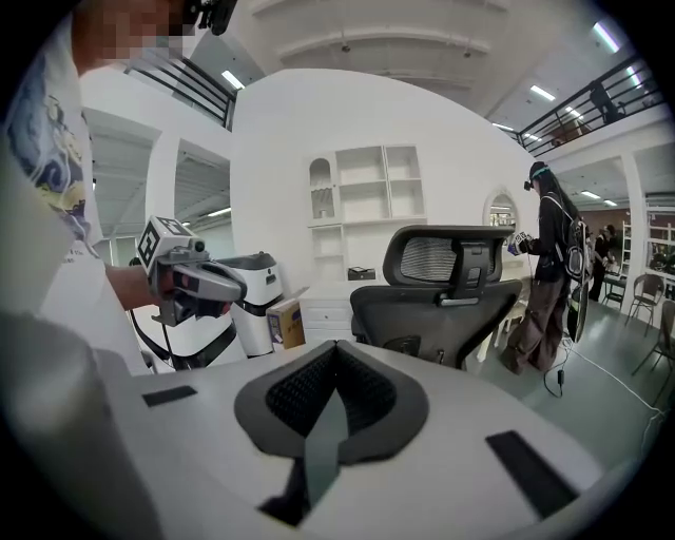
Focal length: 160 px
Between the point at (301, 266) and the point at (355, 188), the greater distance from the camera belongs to the point at (301, 266).
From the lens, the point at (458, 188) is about 1.2 m away.
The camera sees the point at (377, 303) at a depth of 0.4 m.
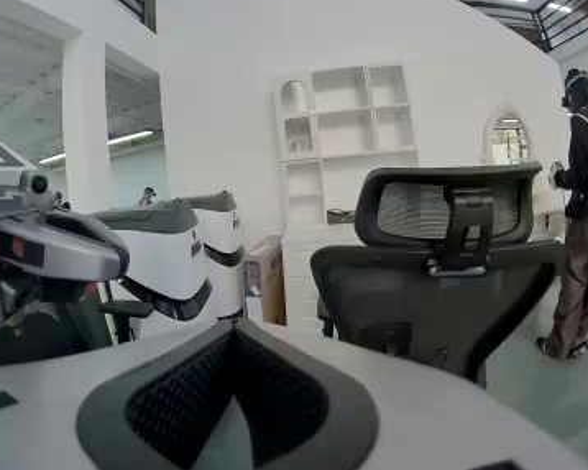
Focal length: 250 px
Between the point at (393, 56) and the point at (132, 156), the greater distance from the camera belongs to the point at (132, 156).
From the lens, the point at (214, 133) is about 1.9 m away.
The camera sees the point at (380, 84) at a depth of 1.8 m.
